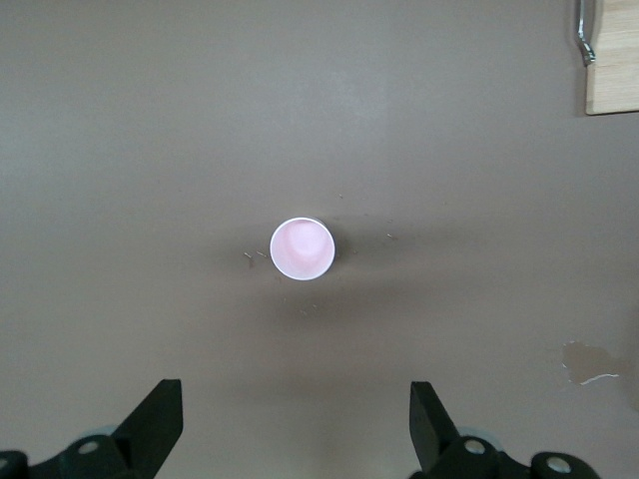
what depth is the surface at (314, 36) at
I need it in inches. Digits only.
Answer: 19
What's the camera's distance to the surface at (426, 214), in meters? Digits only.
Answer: 0.53
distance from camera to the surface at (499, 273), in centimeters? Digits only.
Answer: 54
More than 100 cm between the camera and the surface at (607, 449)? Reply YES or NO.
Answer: NO
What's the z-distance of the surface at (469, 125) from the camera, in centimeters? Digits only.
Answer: 50
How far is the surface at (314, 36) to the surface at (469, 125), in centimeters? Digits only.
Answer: 23
